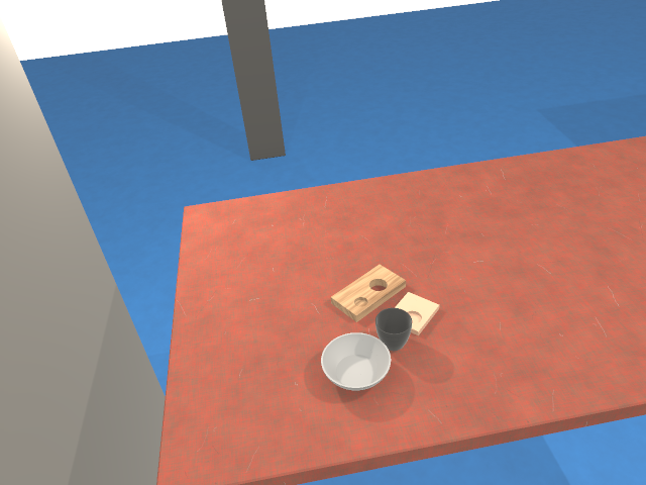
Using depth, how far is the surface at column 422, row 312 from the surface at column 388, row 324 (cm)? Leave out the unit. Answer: 6
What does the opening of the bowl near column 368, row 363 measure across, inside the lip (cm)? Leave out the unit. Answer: 9
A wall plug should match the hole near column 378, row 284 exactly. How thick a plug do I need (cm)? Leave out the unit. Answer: 3
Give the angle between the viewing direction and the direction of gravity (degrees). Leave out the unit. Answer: 53
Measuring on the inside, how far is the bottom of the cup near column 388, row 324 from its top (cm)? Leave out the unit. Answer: 4
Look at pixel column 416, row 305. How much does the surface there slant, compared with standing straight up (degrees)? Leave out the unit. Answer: 89
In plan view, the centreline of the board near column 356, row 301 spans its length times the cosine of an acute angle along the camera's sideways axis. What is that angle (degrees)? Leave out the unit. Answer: 41
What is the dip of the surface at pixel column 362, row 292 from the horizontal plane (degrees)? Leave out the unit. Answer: 1
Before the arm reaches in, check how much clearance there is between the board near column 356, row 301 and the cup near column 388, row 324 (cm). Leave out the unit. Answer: 4
